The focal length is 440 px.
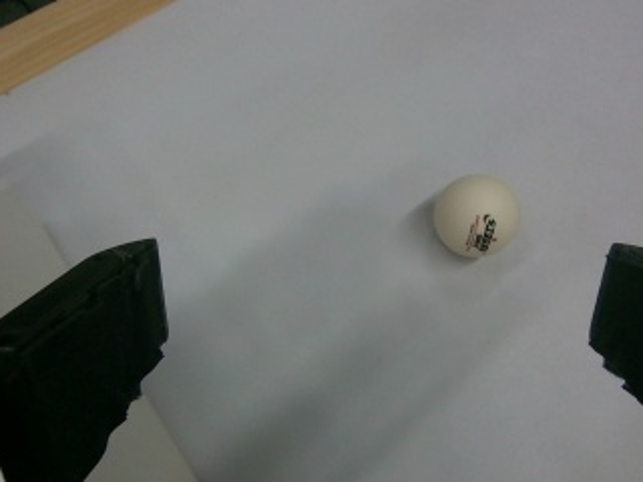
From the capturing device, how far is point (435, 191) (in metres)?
0.24

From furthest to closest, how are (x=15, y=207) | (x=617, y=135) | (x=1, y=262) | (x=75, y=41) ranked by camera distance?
(x=75, y=41), (x=617, y=135), (x=15, y=207), (x=1, y=262)

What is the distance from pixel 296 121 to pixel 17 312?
0.716ft

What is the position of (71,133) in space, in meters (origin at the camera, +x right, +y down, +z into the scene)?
(-0.154, -0.066, 0.274)

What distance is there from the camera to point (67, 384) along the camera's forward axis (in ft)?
0.21

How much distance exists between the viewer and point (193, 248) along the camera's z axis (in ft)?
0.77

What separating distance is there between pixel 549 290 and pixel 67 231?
25.6 centimetres

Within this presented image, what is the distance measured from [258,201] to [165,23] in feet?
0.54

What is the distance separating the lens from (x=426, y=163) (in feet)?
0.81

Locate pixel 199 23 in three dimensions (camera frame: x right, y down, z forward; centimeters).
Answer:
(-8.5, -15.2, 30.7)

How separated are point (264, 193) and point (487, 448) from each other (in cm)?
16.7

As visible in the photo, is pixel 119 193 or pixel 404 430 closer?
pixel 404 430

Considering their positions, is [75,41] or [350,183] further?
[75,41]

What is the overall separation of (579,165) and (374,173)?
0.377ft

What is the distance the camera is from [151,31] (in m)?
0.31

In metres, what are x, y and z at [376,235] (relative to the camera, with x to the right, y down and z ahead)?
(0.029, -0.003, 0.230)

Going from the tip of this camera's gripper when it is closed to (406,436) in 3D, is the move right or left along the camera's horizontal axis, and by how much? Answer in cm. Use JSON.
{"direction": "right", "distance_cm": 2.4}

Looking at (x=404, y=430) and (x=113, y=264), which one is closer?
(x=113, y=264)

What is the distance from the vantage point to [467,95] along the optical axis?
264 mm

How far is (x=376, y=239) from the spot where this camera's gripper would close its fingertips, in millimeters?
117

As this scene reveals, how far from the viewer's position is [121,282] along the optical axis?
7.6 cm

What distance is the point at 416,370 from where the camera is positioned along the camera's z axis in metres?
0.20

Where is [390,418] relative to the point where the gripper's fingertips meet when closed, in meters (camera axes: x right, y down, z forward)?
(0.017, 0.071, 0.079)

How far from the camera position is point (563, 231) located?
0.22 metres

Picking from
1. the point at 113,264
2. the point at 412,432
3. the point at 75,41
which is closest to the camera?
the point at 113,264

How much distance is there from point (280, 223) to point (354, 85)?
105 mm

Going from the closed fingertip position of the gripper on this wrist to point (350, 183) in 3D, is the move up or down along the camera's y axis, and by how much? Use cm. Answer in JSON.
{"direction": "up", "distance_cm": 4.0}
